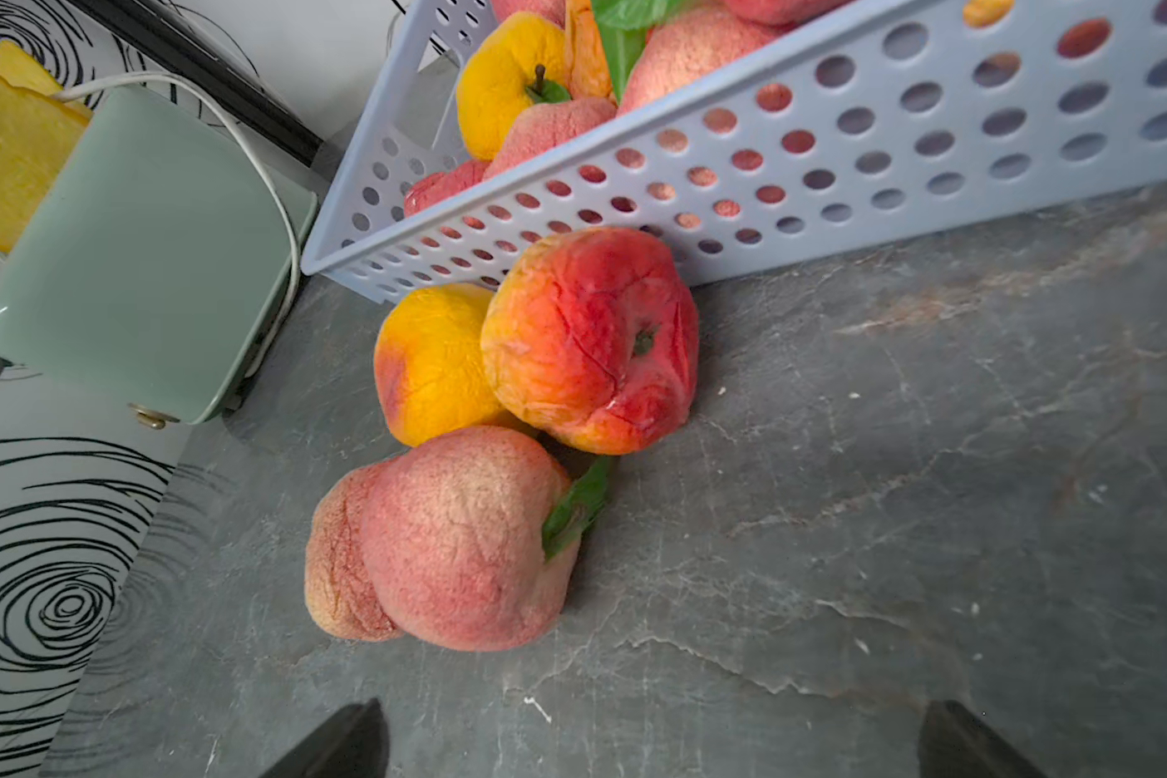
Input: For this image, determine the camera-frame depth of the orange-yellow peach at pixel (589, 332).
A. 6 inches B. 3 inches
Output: A. 6 inches
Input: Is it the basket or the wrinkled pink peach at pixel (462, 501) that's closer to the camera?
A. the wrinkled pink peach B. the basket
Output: B. the basket
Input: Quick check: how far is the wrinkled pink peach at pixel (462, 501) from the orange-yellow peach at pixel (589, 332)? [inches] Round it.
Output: 2 inches
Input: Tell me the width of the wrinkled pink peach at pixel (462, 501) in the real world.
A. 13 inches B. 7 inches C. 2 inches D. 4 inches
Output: C. 2 inches
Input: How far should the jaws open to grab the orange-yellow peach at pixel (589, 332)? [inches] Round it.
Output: 3 inches
